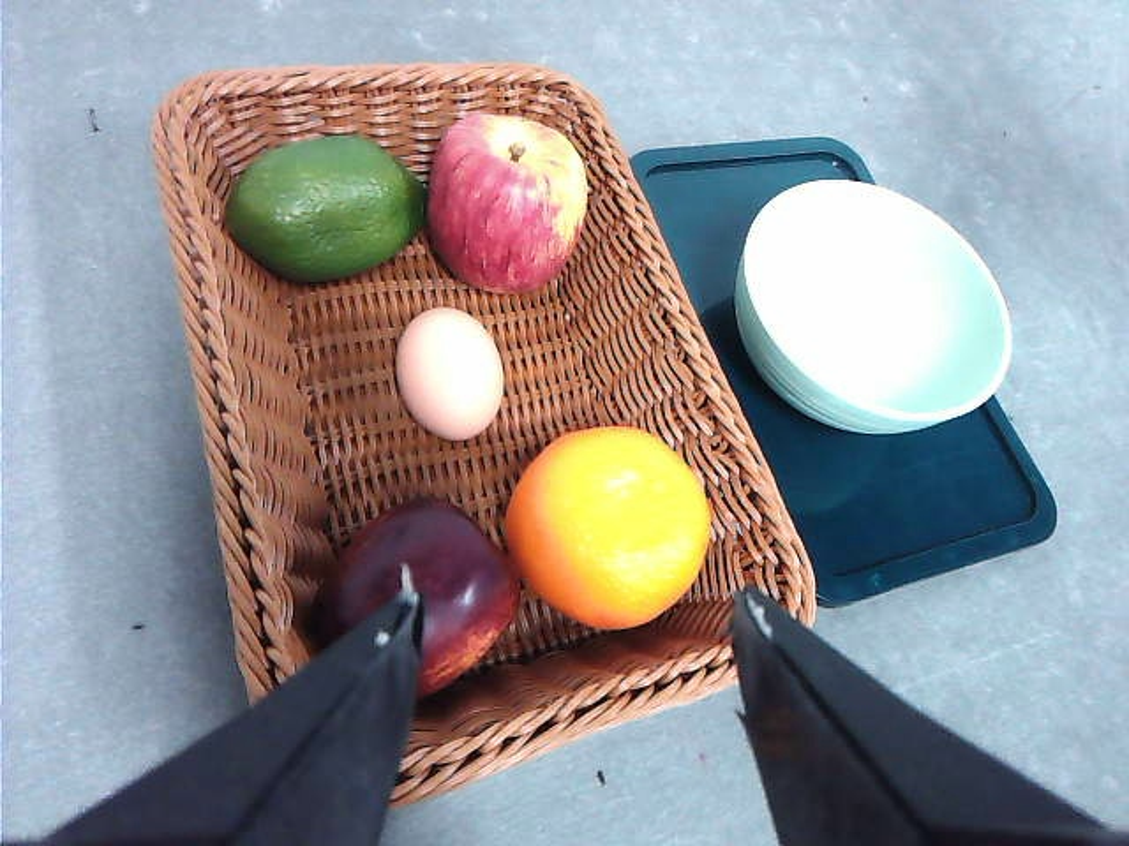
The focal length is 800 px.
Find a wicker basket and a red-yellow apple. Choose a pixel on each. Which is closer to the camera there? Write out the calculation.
Wicker basket: at (228, 369), depth ≈ 28.4 cm
Red-yellow apple: at (510, 198), depth ≈ 33.1 cm
Depths: 28.4 < 33.1
Answer: wicker basket
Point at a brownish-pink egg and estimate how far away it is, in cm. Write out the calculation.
Position in the image: (447, 369)
Edges: (449, 309), (449, 439)
Size in pixels = 439 - 309 = 130 px
True size ≈ 5.5 cm
Depth = focal length × true size / size in pixels = 800 × 5.5 / 130 = 33.8 cm
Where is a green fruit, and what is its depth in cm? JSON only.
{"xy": [325, 205], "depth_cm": 32.7}
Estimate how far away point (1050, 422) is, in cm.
45.9
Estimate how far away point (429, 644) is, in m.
0.26
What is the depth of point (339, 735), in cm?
8.9
